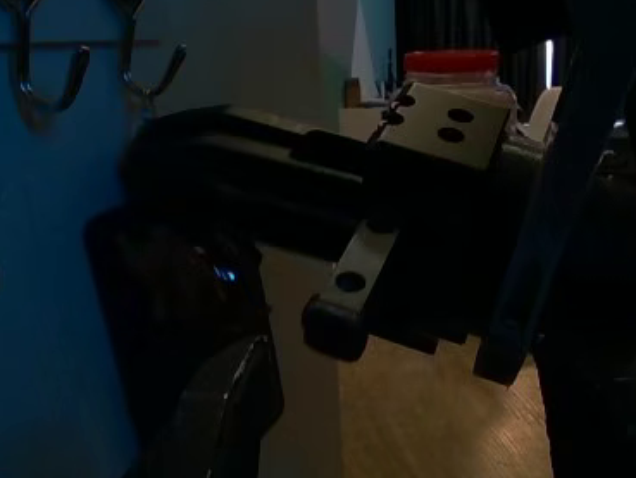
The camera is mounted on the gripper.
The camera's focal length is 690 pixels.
- What's the z-distance of the spot at pixel x=192, y=468 from the camera (centimetres)? Digits only.
= 7.5
- Is the spot at pixel x=461, y=477 further away from the camera than the spot at pixel x=457, y=415?
= No.
- Work out how far the spot at pixel x=76, y=325 is from the camera's viewpoint. Use centimetres. Digits only.
= 17.6
- Tell me which of the spot at pixel x=448, y=477 and the spot at pixel x=255, y=138 sits nearer to the lens.
= spot at pixel x=255, y=138
- In three-dimensional space, how far apart are the spot at pixel x=457, y=415 and the spot at pixel x=255, y=138 (centimetres)? Digits only.
= 38.3
- From where this photo was taken, how far away is the spot at pixel x=74, y=144 (centimetres)? Digits only.
= 17.4
